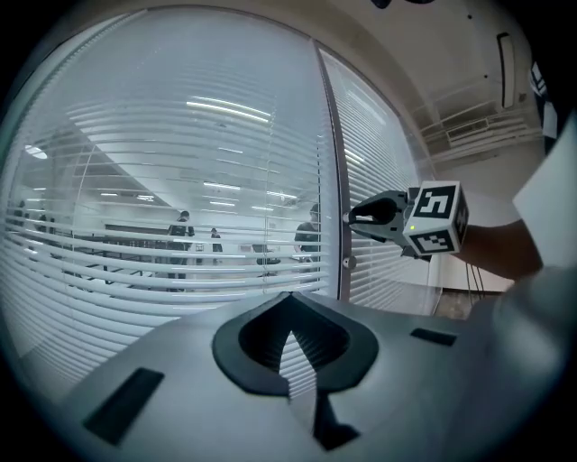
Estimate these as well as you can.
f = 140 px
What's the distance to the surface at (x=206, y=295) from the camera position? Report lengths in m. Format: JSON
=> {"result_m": 0.175}
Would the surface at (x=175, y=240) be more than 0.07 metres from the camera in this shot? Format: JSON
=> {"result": true}
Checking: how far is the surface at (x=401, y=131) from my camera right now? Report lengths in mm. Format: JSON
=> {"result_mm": 661}
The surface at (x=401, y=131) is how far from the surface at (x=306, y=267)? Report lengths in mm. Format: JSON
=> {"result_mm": 1139}
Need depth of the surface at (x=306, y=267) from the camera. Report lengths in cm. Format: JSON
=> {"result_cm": 25.8}
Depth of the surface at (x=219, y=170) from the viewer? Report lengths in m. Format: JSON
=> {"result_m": 0.193}
